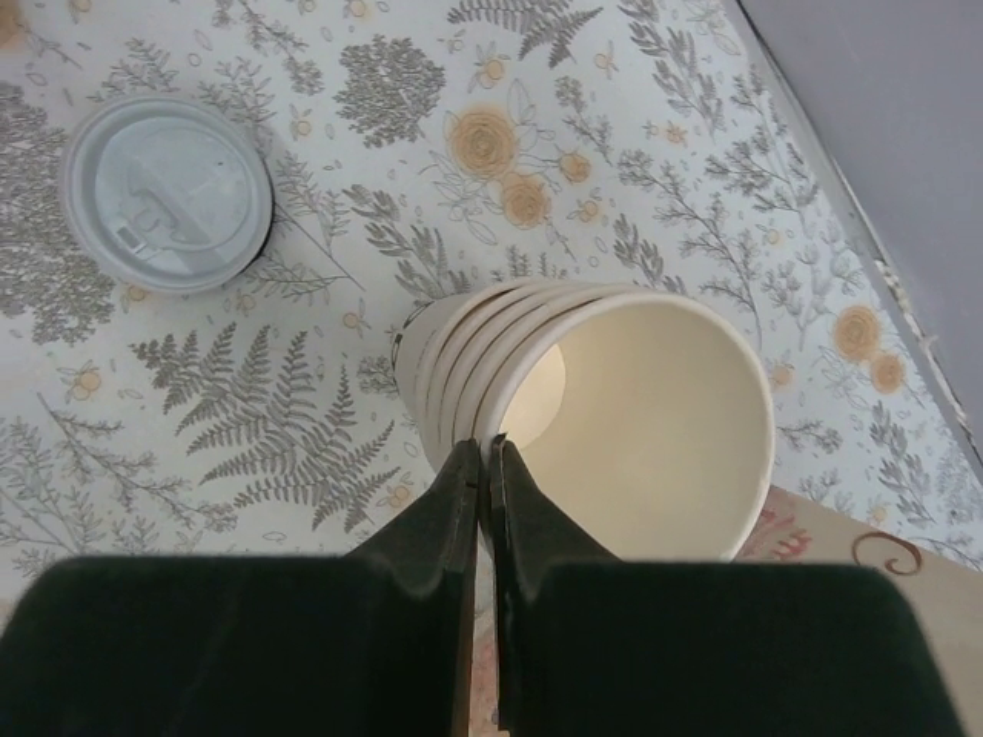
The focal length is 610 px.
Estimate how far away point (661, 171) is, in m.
0.377
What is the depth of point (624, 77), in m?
0.366
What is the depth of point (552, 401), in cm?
23.8
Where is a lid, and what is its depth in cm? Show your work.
Location: (165, 185)
Edges: (166, 97), (166, 290)
Span in the image = 290 − 97 = 193 px
Actual span ≈ 9.1 cm
Distance from the camera = focal length × actual span ÷ span in the image = 610 × 9.1 ÷ 193 = 28.8 cm
